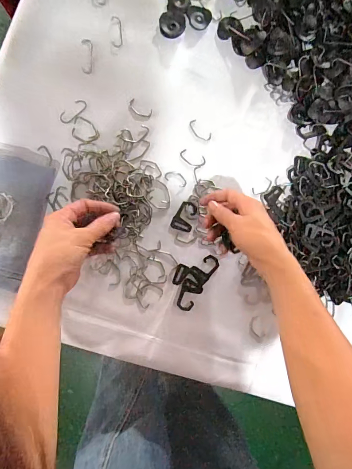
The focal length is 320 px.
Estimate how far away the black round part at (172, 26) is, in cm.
45.0
